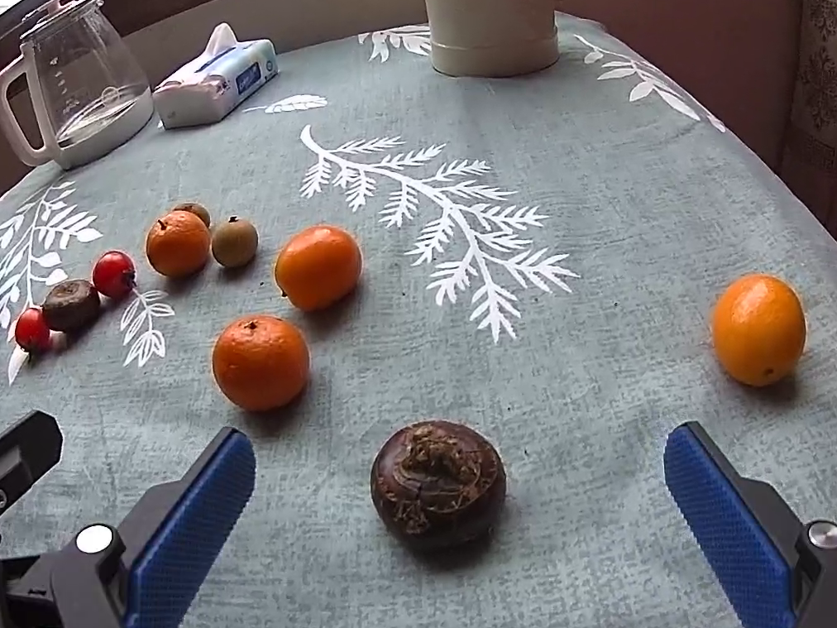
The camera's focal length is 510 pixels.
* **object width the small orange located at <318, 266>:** 41 mm
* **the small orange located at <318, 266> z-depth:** 220 mm
